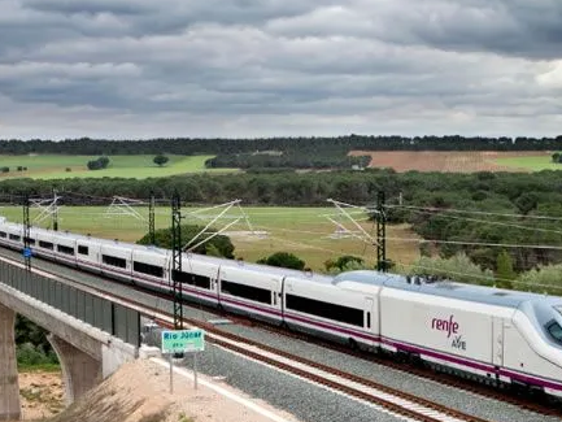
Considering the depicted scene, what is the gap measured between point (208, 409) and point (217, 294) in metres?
20.6

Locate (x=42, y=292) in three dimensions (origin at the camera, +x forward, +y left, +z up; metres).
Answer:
(51.07, 11.95, -4.11)

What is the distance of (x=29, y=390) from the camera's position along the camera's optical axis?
227 feet

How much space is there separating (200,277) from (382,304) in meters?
19.1

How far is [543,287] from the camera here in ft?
226

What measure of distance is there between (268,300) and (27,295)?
16.1m

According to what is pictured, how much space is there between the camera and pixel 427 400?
92.3 feet

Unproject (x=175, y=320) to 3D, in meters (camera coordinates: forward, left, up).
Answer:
(41.69, 4.32, -4.49)

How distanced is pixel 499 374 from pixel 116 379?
1515 centimetres

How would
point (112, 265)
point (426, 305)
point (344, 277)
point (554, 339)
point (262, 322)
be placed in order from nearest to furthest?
point (554, 339), point (426, 305), point (344, 277), point (262, 322), point (112, 265)

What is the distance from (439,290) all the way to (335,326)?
6.77m

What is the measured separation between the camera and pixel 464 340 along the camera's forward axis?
29528 millimetres

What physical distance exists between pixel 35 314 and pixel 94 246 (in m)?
18.6

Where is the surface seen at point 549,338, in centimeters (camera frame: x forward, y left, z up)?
(2640, -710, -336)

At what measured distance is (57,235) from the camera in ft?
262

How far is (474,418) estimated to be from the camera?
84.7 feet

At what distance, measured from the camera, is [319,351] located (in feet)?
125

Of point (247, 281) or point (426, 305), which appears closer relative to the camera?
point (426, 305)

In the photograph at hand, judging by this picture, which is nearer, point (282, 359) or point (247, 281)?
point (282, 359)

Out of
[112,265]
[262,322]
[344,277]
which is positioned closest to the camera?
[344,277]

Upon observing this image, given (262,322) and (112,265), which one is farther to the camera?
(112,265)

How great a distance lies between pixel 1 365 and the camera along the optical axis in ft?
199

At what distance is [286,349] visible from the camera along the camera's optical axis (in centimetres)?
3840
